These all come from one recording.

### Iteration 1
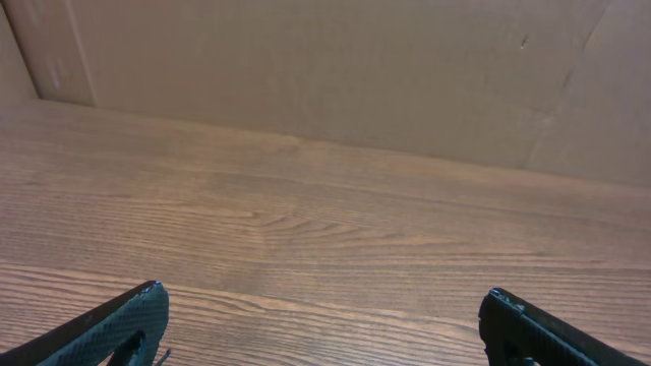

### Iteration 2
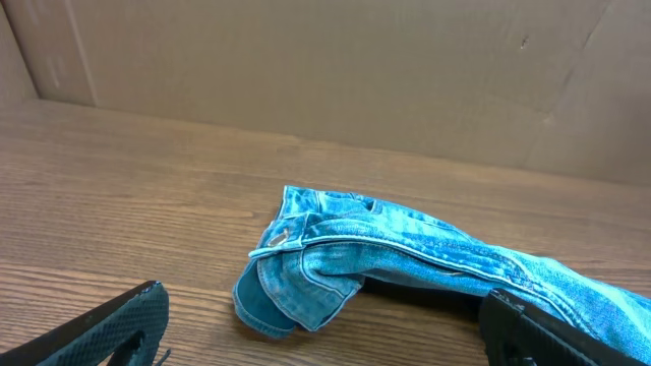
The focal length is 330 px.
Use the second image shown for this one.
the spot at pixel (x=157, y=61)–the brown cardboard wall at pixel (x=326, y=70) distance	11 in

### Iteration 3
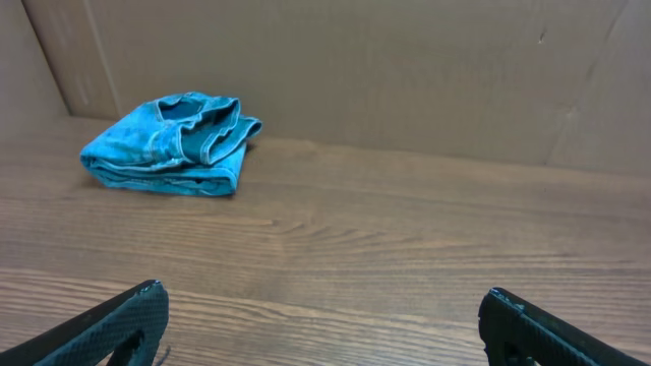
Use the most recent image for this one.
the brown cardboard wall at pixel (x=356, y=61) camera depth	21 in
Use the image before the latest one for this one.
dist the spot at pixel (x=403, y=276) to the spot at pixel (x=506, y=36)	18 in
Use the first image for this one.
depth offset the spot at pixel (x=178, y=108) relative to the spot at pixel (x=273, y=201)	7 in
